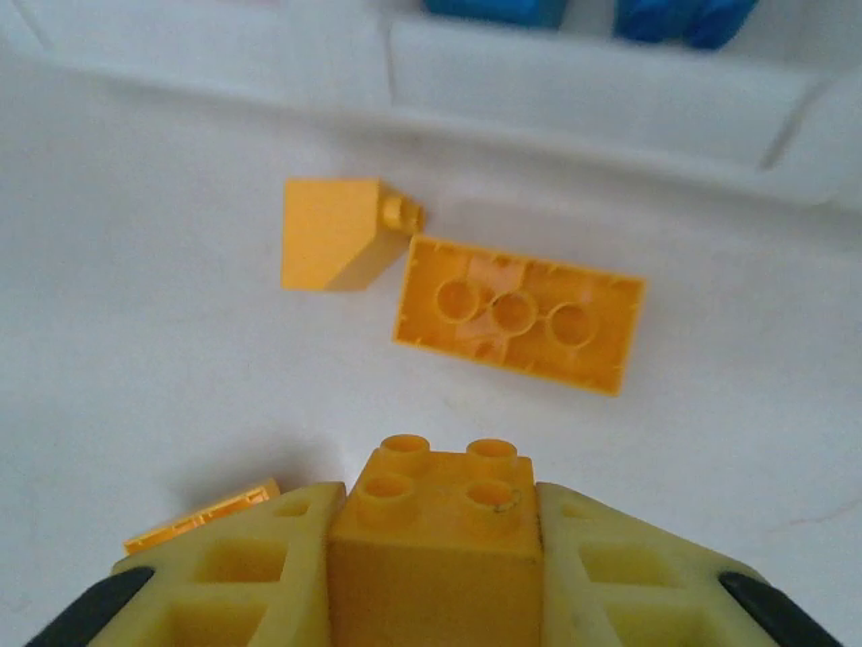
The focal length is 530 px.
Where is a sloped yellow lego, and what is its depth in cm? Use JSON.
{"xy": [336, 233], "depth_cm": 14.7}
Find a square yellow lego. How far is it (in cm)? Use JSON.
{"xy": [442, 506], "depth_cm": 7.8}
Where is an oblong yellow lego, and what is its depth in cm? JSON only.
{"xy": [517, 314], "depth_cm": 14.6}
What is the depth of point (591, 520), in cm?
7.8
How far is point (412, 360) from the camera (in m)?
0.176
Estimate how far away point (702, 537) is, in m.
0.155
